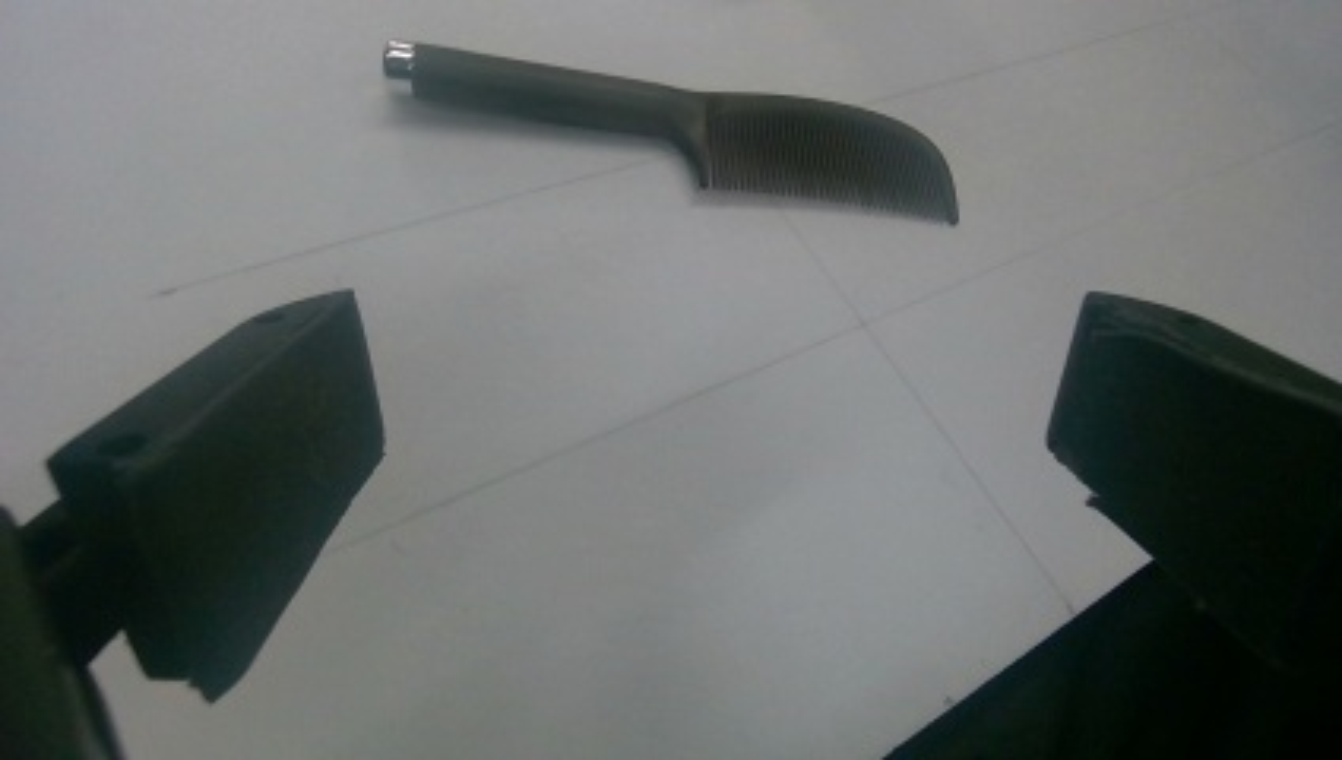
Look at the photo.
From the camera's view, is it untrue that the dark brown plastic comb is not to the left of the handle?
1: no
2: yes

1

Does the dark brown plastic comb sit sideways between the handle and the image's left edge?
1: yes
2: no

2

